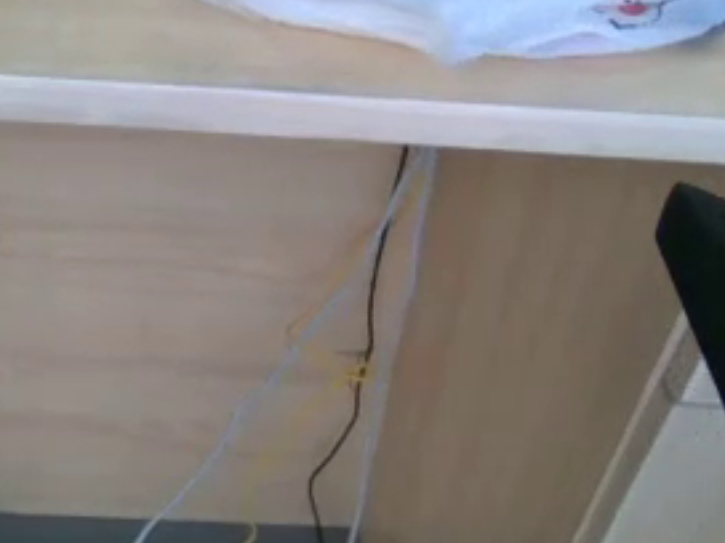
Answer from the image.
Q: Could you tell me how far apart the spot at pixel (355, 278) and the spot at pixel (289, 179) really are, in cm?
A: 14.3
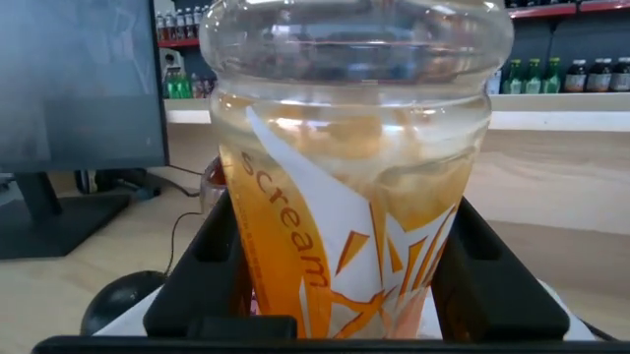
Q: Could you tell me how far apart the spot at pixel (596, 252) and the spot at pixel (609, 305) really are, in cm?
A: 9.5
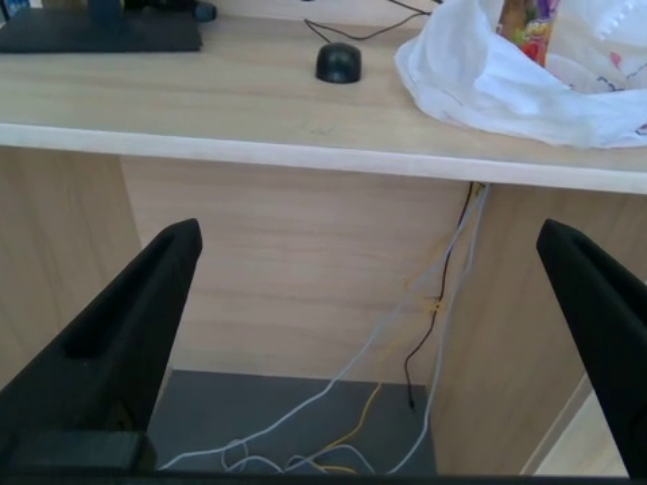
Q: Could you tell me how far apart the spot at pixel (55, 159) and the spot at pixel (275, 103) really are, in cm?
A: 44.9
